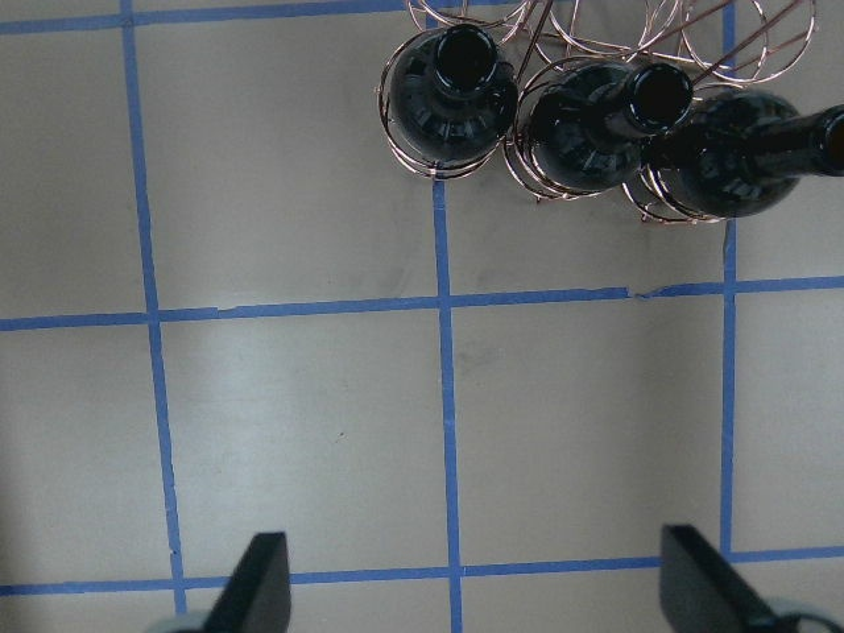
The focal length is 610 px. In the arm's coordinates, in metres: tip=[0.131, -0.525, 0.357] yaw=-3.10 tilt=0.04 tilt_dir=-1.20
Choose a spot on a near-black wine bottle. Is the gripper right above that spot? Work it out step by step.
Near-black wine bottle: at (743, 150)
Spot straight below the gripper: (446, 361)
Offset right in the image ≈ 0.152 m
Offset up in the image ≈ 0.133 m
Image right, in the arm's axes = (cos(yaw), sin(yaw)) = (cos(-3.10), sin(-3.10)) = (-0.999, -0.042)
Image up, in the arm's axes = (-sin(yaw), cos(yaw)) = (0.042, -0.999)
Move = offset right × image right + offset up × image up = 0.152 × (-0.999, -0.042) + 0.133 × (0.042, -0.999) = (-0.146, -0.139) m
Target = tip + move = (0.131, -0.525) + (-0.146, -0.139) = (-0.015, -0.664) m
Distance to move = √((-0.146)² + (-0.139)²) = 0.202 m
Lined up (within 0.02 m)? 0.202 ≥ 0.02, so no
